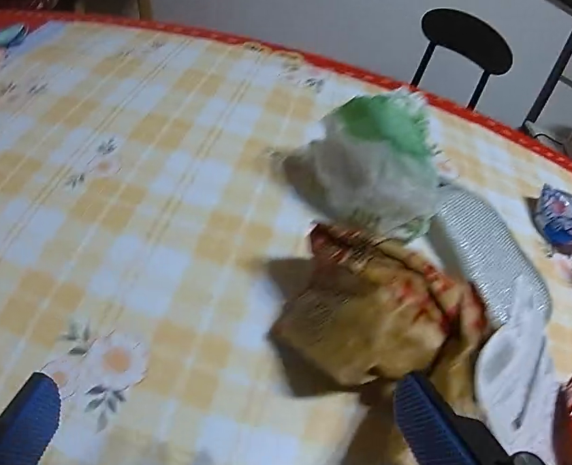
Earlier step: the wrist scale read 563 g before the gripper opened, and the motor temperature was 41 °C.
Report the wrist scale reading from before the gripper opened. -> 563 g
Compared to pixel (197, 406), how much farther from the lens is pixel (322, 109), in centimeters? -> Approximately 23.6 cm
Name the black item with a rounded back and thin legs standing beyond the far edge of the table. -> A chair
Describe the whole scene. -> A table with a yellow and white checked, floral cloth and a red border holds a crumpled gold and red wrapper, a green and whitish crumpled bag, and a grey textured object. More items sit along the right side, and dark gripper tips show at the bottom. Black chair parts are visible beyond the table against a grey background.
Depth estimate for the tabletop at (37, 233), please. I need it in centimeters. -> Approximately 27.9 cm
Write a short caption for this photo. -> Crumpled wrappers on a checked tablecloth
